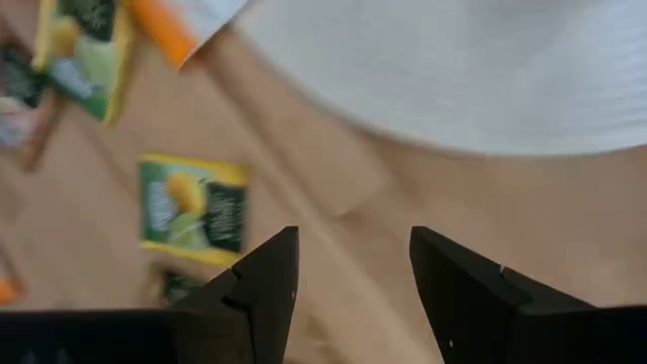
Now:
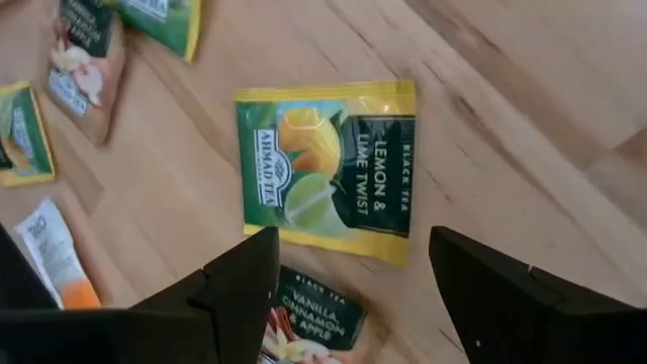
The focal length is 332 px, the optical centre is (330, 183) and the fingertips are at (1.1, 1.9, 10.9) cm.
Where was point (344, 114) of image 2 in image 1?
[207, 180]
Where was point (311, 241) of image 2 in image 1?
[187, 254]
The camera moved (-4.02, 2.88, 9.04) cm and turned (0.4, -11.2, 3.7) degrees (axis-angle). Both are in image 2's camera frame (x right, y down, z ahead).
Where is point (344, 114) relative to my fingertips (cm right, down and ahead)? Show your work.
In image 1: (207, 180)
Lens distortion: small
Without the rotation = (207, 180) rotated by (-0.4, 11.2, -3.7) degrees = (277, 188)
Disparity in y = 188 - 114 = 74 px
Pixels from centre = 188 - 183 = 5 px
Depth = (focal length × move down - pixels from centre × move ahead) / disparity = (332 × 2.88 - 5 × 9.04) / 74 = (956.16 - 45.2) / 74 = 910.96 / 74 = 12.3 cm
Right of the camera = (x - centre x) × depth / focal length = (344 - 330) × 12.3 / 332 = 0.5 cm
Down from the camera = (y - centre y) × depth / focal length = (114 - 183) × 12.3 / 332 = -2.6 cm
Offset = (right, down, depth) - fingertips = (0.5, -2.6, 12.3) - (1.1, 1.9, 10.9) = (-0.6, -4.5, 1.4) cm
If I closed now, would that point be between the fingertips? no
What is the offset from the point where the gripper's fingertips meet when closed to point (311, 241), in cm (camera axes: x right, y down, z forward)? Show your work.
In image 1: (187, 254)
Lens distortion: small
Without the rotation = (187, 254) rotated by (-0.4, 11.2, -3.7) degrees = (263, 259)
Disparity in x = 263 - 311 = -48 px
Pixels from centre = 263 - 330 = -67 px
Depth = (focal length × move right - pixels from centre × move ahead) / disparity = (332 × (-4.02) - (-67) × 9.04) / (-48) = (-1334.64 - (-605.68)) / (-48) = -728.96 / (-48) = 15.2 cm
Right of the camera = (x - centre x) × depth / focal length = (311 - 330) × 15.2 / 332 = -0.9 cm
Down from the camera = (y - centre y) × depth / focal length = (241 - 183) × 15.2 / 332 = 2.7 cm
Offset = (right, down, depth) - fingertips = (-0.9, 2.7, 15.2) - (1.1, 1.9, 10.9) = (-2.0, 0.8, 4.3) cm
If I closed now, would that point be between the fingertips? no
